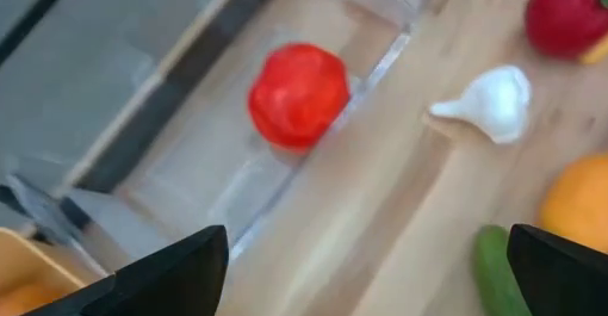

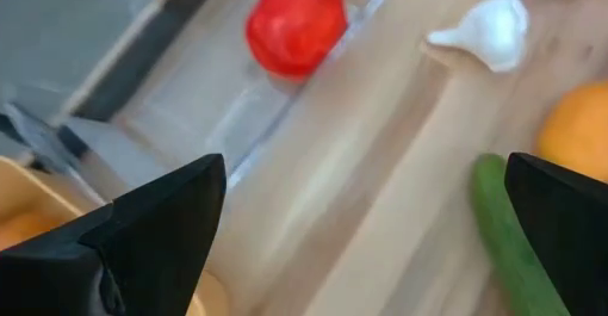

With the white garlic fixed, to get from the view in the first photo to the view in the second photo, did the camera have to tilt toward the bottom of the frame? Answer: yes
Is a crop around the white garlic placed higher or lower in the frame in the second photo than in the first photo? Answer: higher
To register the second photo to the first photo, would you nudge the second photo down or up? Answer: down
